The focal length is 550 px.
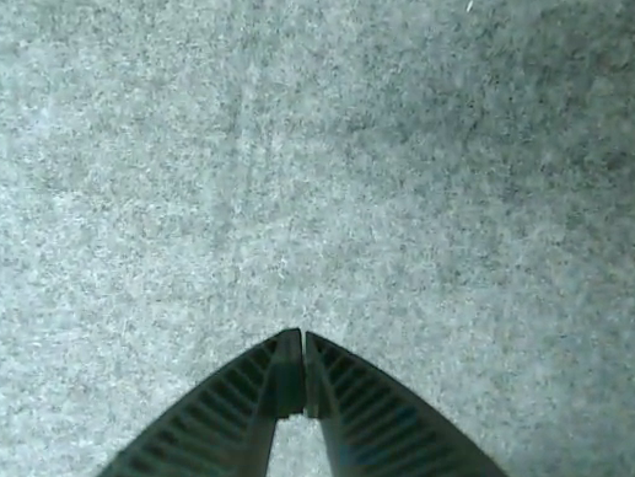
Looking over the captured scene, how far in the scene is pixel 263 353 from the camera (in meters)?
0.122

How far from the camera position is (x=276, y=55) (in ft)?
0.591

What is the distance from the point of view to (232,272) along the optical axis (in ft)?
0.651

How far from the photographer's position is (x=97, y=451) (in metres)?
0.221

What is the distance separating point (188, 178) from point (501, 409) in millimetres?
141

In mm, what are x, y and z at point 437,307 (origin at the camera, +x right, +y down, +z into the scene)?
(43, 25, 196)

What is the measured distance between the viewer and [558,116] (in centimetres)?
17.8

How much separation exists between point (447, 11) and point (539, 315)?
4.22 inches

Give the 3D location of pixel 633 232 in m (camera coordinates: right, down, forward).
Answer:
(0.107, -0.002, 0.186)

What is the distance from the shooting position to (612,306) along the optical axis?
19.3cm

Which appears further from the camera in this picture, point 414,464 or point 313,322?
point 313,322

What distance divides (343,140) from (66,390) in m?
0.141

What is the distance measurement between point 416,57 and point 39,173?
0.434 feet

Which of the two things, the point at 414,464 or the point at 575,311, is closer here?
the point at 414,464

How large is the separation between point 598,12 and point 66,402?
230 millimetres

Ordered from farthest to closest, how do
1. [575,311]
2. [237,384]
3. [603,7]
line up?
[575,311] → [603,7] → [237,384]

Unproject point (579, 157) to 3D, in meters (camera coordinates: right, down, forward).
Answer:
(0.086, -0.026, 0.181)

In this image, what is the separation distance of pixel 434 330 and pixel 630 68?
4.19 inches

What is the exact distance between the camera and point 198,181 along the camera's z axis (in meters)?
0.192

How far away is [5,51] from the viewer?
0.185 metres

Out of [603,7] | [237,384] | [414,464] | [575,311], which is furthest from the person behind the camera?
[575,311]

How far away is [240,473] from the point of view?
0.088m

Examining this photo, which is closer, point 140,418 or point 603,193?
point 603,193
